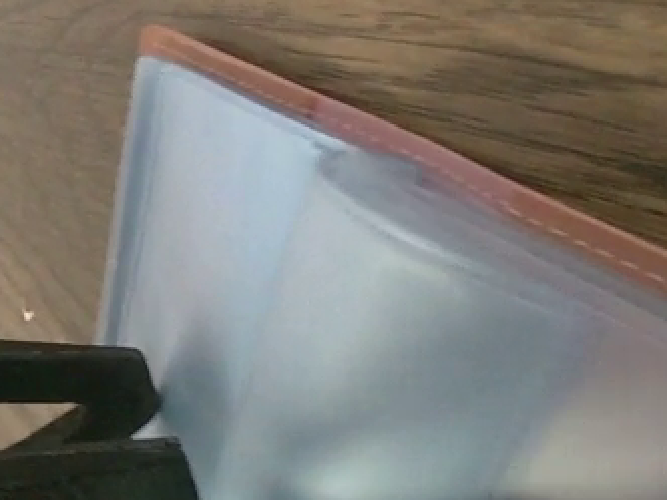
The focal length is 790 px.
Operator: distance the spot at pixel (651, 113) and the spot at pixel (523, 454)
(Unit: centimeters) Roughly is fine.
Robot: 4 centimeters
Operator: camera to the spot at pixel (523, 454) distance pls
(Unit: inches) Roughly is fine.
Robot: 4 inches
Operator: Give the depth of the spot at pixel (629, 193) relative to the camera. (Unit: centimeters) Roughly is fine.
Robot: 9 centimeters
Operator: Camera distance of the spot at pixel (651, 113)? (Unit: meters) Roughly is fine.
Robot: 0.09 meters
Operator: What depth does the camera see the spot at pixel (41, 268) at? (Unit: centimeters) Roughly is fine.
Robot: 23 centimeters
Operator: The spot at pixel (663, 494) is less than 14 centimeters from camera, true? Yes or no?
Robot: yes
